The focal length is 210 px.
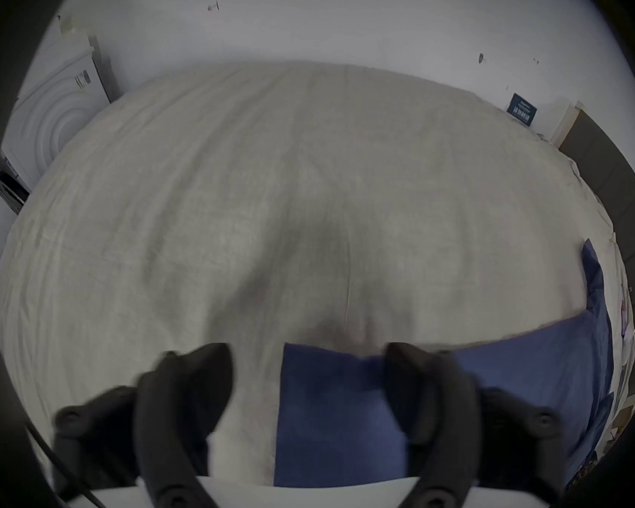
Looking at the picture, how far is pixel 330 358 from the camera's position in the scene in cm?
12.2

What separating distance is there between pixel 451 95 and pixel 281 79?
0.48 meters

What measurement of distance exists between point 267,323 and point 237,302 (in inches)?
1.00

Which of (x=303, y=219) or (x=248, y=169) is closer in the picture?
(x=303, y=219)

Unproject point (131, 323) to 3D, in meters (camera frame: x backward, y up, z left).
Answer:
(-0.119, -0.057, 0.146)

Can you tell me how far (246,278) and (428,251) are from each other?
0.14m

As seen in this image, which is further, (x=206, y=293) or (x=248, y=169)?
(x=248, y=169)

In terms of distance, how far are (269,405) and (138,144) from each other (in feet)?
1.30

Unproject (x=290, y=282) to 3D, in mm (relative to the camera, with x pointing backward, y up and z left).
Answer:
(-143, -20, 18)

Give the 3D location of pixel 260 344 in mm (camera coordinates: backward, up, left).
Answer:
(-124, -58, 36)

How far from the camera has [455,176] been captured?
0.21 metres

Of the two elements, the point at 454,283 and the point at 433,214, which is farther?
the point at 433,214

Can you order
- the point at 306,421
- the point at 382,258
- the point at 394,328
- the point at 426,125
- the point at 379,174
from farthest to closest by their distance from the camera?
the point at 426,125 > the point at 379,174 > the point at 382,258 > the point at 394,328 > the point at 306,421

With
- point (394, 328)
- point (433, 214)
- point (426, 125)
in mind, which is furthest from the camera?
point (426, 125)

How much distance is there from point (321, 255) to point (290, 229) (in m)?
0.03

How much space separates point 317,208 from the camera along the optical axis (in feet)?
0.57

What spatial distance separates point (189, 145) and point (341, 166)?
0.647 ft

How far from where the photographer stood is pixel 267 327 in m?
0.13

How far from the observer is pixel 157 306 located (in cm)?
12.7

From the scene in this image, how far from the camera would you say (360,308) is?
137 mm

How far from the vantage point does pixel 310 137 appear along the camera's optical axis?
22.4 centimetres

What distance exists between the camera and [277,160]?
20.0 centimetres

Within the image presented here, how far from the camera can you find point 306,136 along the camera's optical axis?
225mm
